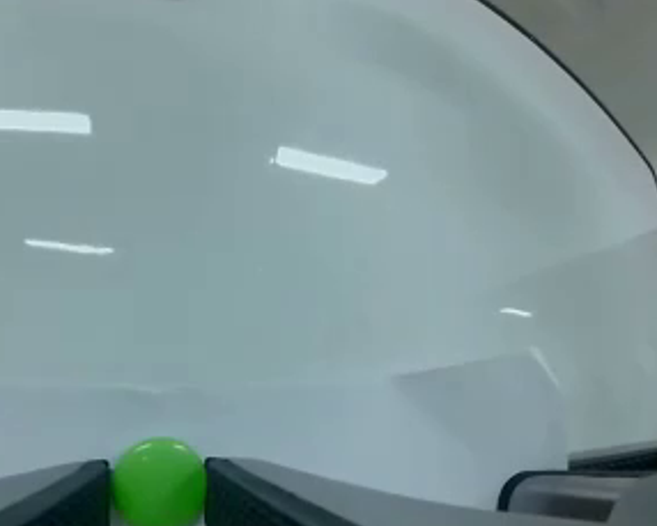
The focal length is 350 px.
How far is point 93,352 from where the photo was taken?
0.09m

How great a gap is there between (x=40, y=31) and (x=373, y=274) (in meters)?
0.18

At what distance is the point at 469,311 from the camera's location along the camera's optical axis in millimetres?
179

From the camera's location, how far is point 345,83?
0.18m

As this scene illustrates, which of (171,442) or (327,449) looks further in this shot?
(327,449)

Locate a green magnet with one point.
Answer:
(159, 485)

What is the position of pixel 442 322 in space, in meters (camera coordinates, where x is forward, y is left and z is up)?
(0.166, -0.052, -0.026)

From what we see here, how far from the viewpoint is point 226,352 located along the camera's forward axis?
4.27 inches

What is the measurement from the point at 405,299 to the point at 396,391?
38 millimetres

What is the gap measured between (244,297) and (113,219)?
0.174ft

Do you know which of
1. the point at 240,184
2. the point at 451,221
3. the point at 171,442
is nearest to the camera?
the point at 171,442

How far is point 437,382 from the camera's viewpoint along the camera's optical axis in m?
0.15

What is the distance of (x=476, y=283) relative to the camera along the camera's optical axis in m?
0.19

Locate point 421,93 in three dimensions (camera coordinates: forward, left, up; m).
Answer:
(0.220, -0.062, 0.103)

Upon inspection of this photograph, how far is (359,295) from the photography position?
5.68 inches

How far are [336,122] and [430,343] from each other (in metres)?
0.11

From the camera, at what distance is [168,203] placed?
0.369 feet

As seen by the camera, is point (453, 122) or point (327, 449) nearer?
point (327, 449)
